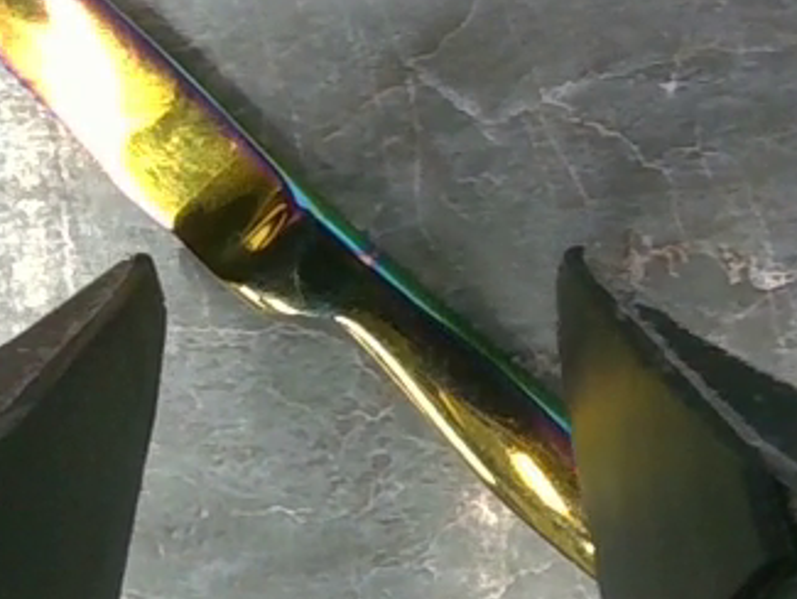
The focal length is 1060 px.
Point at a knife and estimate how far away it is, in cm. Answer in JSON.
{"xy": [270, 241], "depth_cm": 16.1}
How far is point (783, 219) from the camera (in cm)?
15.2
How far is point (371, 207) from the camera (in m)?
0.16
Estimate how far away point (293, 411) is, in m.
0.17
